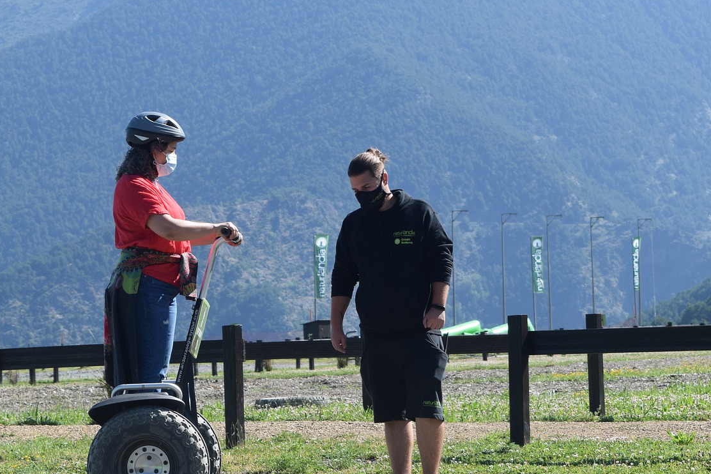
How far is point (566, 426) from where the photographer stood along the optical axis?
24.9 m

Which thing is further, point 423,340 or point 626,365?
point 626,365

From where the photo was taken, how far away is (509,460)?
60.8 ft

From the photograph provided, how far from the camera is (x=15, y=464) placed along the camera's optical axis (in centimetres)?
2069

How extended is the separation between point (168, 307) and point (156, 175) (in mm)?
773

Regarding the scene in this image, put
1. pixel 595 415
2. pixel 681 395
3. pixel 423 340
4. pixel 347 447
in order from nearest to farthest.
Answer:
pixel 423 340
pixel 347 447
pixel 595 415
pixel 681 395

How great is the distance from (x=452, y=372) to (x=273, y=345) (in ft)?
116

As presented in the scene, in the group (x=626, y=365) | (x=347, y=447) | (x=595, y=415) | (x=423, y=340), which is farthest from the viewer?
(x=626, y=365)

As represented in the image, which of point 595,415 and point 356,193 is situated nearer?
point 356,193

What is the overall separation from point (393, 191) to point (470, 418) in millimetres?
12164

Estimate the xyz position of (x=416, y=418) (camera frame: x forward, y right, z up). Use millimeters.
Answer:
(14012, 341, -1008)

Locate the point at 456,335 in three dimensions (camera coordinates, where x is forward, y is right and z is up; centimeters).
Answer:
(2721, 109, -107)

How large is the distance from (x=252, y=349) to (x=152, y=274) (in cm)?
1722

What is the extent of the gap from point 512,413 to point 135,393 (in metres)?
8.01

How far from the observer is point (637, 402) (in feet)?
105

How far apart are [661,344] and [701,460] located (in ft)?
8.42

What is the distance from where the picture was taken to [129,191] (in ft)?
42.5

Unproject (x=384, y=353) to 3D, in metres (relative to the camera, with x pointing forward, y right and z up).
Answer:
(14.11, 0.16, -0.65)

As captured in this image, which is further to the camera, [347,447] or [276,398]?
[276,398]

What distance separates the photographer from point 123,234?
13087 millimetres

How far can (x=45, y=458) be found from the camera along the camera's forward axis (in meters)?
21.3

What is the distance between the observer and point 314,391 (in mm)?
47217

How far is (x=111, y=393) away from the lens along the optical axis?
12768 mm
